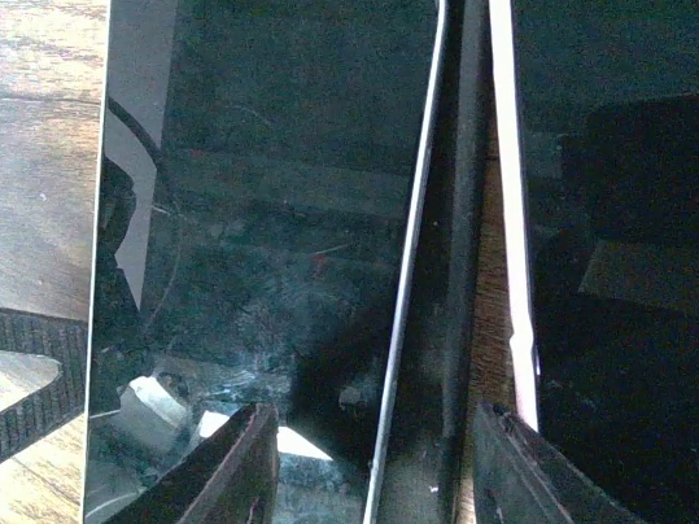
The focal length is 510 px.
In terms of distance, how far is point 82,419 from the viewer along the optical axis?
0.566ft

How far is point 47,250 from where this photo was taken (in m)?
0.167

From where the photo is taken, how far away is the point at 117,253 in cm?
13.3

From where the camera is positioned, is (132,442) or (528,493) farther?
(132,442)

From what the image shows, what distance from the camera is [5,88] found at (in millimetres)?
164

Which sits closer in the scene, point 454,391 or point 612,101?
point 612,101

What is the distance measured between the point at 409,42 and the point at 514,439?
2.64 inches

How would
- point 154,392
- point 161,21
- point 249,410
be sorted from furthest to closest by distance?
point 154,392, point 161,21, point 249,410

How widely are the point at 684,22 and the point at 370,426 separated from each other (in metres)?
0.088

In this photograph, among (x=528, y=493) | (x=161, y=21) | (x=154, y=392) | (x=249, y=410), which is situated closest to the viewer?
(x=528, y=493)

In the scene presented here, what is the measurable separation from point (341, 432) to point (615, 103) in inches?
3.16

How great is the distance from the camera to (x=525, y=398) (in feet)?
0.276

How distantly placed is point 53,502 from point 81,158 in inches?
5.10

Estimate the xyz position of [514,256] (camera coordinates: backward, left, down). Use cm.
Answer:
(-8.2, -2.7, -0.1)

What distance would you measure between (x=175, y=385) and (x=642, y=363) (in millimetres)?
105

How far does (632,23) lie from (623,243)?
32 mm

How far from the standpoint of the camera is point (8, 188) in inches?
6.77

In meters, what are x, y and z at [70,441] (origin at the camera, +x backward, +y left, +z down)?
(-0.179, 0.097, 0.062)

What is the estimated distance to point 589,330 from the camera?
8.1 cm

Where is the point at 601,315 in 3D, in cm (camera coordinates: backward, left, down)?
(-7.9, -4.0, 0.9)

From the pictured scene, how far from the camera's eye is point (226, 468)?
6.9cm

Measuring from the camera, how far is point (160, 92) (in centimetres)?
11.7
